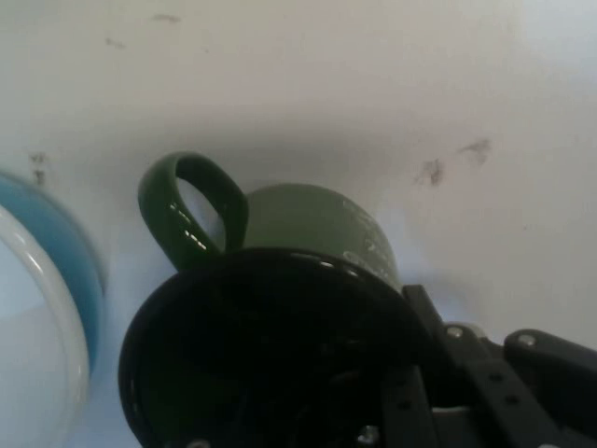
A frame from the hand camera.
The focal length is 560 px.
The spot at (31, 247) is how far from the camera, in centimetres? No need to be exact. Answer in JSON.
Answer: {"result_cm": 23}
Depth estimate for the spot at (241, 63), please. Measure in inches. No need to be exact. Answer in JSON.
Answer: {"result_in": 9}
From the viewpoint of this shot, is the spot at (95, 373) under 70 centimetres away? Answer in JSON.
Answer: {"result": true}
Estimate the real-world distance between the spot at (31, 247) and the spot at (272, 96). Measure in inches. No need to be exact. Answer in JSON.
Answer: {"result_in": 5}
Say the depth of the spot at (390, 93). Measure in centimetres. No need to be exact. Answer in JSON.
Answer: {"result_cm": 23}
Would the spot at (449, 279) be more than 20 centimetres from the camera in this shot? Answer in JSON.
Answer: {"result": true}
